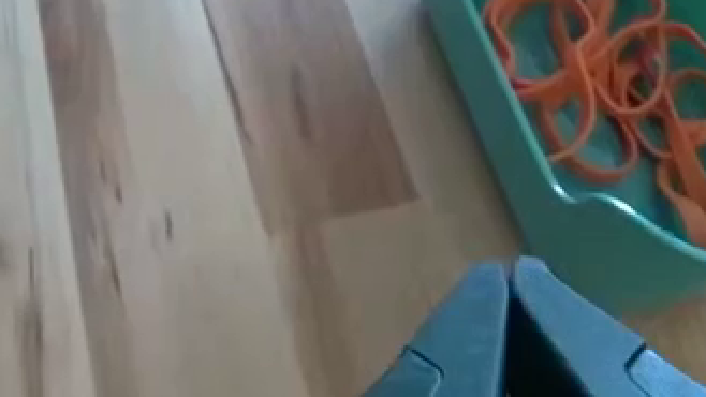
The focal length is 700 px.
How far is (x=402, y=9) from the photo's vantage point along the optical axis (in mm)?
229

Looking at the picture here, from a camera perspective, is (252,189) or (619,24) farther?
(619,24)

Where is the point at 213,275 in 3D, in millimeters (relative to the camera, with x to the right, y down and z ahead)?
(-33, 19, 177)

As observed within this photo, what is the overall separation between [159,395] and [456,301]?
0.098 m

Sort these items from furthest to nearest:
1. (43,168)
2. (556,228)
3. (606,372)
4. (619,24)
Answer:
(619,24) > (43,168) > (556,228) > (606,372)

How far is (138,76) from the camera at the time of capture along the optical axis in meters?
0.200

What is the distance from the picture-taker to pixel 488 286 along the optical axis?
9.1 centimetres

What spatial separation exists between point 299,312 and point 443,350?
0.347 feet

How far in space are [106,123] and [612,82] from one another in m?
0.153

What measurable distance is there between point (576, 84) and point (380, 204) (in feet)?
0.236

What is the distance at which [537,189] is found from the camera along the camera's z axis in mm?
167

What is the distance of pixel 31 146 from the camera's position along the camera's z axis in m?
0.185

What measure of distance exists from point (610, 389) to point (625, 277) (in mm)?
97

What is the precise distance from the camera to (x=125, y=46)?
20.4 centimetres

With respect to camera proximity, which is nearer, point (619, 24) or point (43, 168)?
point (43, 168)

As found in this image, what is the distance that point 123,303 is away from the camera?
0.559 feet

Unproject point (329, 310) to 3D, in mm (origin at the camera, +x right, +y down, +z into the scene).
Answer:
(-5, 28, 177)

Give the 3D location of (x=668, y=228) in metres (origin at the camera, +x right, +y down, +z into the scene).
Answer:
(0.095, 0.009, 0.199)

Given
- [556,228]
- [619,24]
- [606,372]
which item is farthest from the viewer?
[619,24]

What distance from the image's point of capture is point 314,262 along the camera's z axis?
182 mm

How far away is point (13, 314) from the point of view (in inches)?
6.53

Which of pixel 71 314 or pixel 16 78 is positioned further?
pixel 16 78

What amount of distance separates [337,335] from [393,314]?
1.5cm
